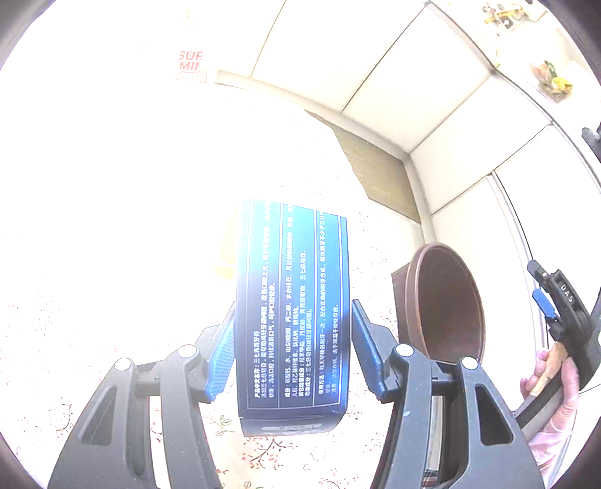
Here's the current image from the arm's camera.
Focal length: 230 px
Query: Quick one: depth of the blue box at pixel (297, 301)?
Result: It's roughly 108 millimeters from the lens.
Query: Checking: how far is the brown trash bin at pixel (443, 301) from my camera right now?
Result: It's 426 millimeters away.
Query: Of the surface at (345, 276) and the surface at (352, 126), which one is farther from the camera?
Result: Looks like the surface at (352, 126).
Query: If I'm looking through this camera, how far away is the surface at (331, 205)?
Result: Close to 314 millimeters.
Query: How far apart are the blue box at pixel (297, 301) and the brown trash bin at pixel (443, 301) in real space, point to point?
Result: About 464 millimeters.
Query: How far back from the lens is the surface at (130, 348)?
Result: It's roughly 148 millimeters from the lens.
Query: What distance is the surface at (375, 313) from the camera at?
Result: The camera is 269 millimeters from the surface at (375, 313).
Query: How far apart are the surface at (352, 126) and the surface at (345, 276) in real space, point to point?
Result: They're about 1005 millimeters apart.
